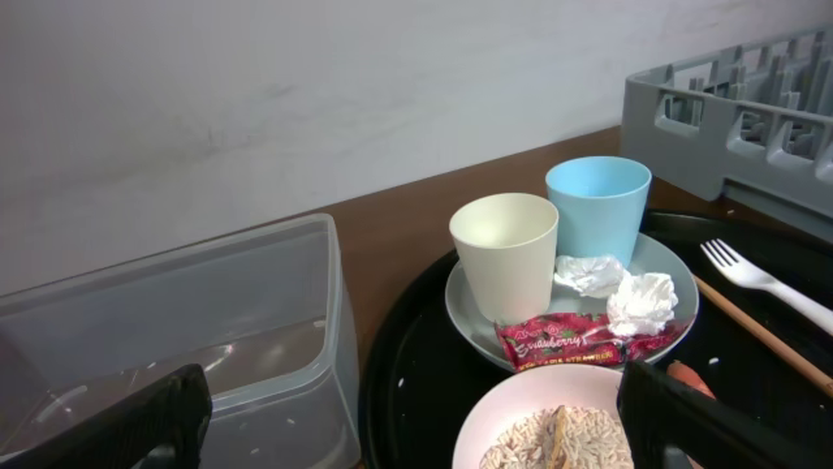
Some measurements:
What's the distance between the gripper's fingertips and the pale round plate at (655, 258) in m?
about 0.322 meters
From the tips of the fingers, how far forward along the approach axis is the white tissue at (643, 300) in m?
about 0.181 meters
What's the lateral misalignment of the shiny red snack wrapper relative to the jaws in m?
0.100 meters to the right
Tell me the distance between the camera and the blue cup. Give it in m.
about 0.356 meters
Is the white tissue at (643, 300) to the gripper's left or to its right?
right
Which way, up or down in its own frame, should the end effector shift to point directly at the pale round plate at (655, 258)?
down
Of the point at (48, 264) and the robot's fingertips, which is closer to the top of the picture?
the point at (48, 264)
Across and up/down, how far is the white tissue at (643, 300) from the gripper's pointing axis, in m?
0.164 meters to the right and 0.103 meters down
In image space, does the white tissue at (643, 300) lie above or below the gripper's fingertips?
above
